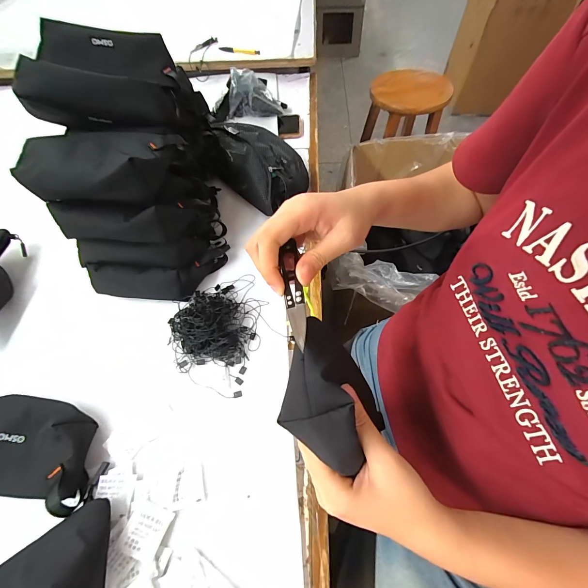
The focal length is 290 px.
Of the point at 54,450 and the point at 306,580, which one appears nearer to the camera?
the point at 306,580

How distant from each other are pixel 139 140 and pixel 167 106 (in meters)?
0.080

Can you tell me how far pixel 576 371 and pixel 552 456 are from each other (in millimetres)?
82

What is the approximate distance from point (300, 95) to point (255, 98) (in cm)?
17.7

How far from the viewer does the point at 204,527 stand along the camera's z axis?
1.009 feet

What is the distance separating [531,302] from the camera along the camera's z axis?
0.206 metres

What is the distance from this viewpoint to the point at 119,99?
1.221ft

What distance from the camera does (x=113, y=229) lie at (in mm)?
385

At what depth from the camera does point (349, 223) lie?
0.772 feet

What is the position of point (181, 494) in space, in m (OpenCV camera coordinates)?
(-0.124, 0.221, 0.319)

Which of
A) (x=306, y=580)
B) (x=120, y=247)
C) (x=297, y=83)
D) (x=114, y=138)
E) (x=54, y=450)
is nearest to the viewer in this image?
(x=306, y=580)

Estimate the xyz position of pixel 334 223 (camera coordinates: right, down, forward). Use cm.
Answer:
(3.3, -5.8, 23.7)

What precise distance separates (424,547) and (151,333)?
0.399 meters

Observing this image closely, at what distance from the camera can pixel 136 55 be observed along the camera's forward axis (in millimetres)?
434

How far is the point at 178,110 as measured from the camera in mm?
449

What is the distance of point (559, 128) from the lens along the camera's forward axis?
193 millimetres

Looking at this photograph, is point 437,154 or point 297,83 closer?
point 297,83

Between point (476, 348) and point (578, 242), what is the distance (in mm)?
120

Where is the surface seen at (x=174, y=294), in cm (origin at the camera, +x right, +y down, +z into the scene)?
(-17.9, 0.0, 43.3)

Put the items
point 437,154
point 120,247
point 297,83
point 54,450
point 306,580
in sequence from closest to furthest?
point 306,580, point 54,450, point 120,247, point 297,83, point 437,154

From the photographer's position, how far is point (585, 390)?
0.589 feet

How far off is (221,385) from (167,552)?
0.170 metres

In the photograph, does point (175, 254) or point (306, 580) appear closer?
point (306, 580)
